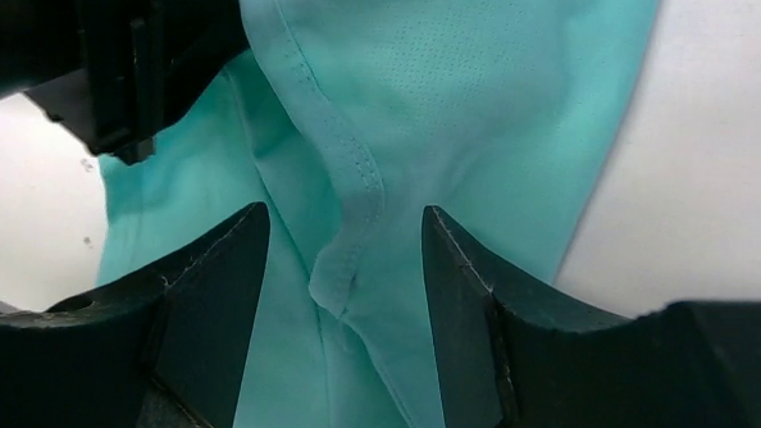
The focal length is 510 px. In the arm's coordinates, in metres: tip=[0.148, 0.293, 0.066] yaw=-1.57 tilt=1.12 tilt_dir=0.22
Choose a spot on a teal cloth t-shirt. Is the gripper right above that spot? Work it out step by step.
Teal cloth t-shirt: pixel (449, 7)
Going straight down, the gripper lands at: (369, 222)
Error right in the picture ≈ 0.030 m
Error up in the picture ≈ 0.069 m
Picture right, in the arm's axes = (cos(yaw), sin(yaw)) = (cos(-1.57), sin(-1.57)) = (0.001, -1.000)
Picture up, in the arm's axes = (-sin(yaw), cos(yaw)) = (1.000, 0.001)
Move = error right · picture right + error up · picture up = 0.030 · (0.001, -1.000) + 0.069 · (1.000, 0.001) = (0.069, -0.030) m
New position = tip + move = (0.148, 0.293) + (0.069, -0.030) = (0.217, 0.263) m
Length of the move = √(0.069² + (-0.030)²) = 0.075 m
Lined up (within 0.02 m)? 0.075 ≥ 0.02, so no
